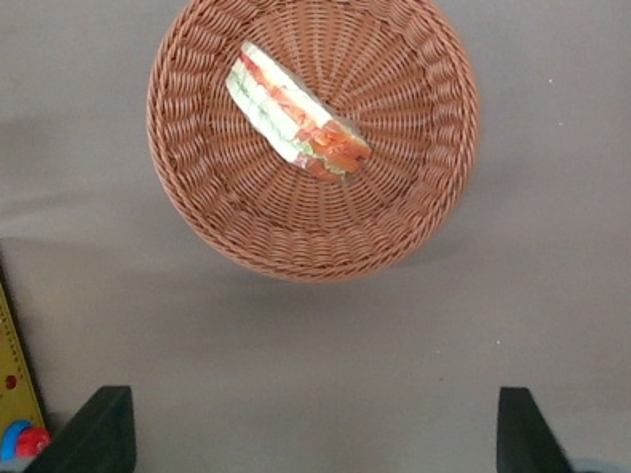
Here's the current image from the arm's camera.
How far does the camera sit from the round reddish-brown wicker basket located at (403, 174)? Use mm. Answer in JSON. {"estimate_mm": 595}
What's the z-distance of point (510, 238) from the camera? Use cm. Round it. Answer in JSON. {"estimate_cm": 62}
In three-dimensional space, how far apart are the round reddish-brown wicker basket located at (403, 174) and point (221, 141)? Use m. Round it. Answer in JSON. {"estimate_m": 0.18}
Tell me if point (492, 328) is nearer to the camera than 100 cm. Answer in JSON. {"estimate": true}
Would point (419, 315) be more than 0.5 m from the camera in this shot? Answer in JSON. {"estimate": true}
